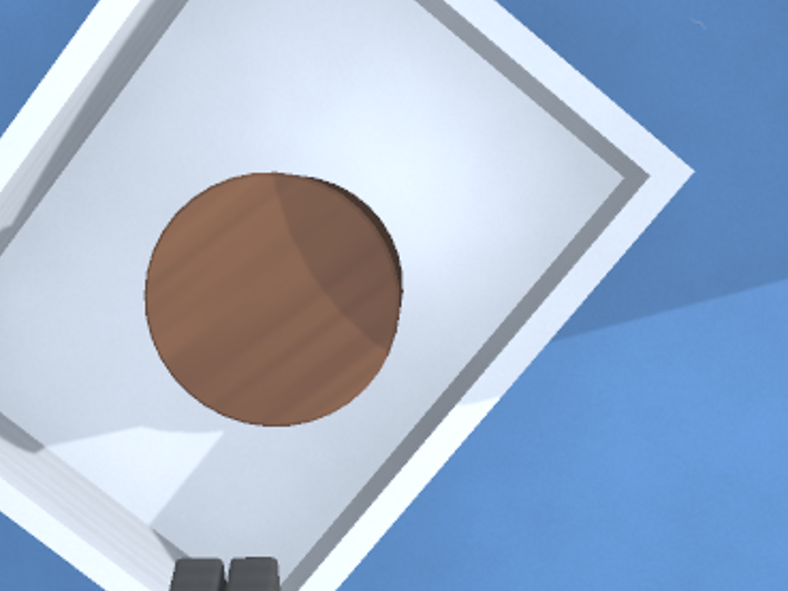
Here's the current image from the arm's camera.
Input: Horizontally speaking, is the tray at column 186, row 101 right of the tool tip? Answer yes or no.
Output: no
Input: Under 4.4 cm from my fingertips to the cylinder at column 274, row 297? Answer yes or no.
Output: no
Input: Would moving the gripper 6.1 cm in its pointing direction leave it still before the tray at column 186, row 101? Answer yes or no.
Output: yes
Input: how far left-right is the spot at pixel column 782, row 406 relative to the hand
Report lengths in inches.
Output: right 4.1 in
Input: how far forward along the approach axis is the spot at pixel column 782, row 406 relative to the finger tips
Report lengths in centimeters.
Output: 7.4 cm
